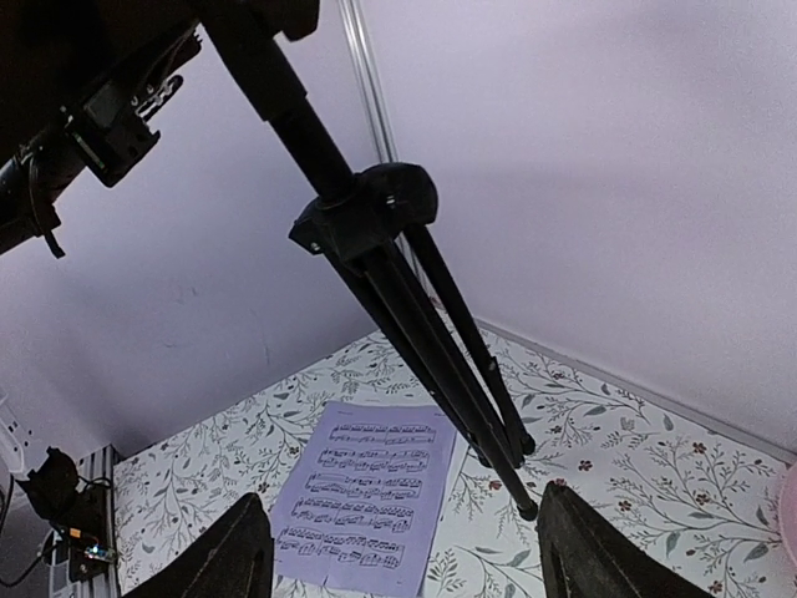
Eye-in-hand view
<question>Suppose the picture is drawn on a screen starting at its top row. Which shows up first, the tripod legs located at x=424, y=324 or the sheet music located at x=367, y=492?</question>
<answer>the tripod legs</answer>
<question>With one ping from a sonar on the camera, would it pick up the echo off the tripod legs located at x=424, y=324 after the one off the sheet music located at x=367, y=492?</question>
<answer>no</answer>
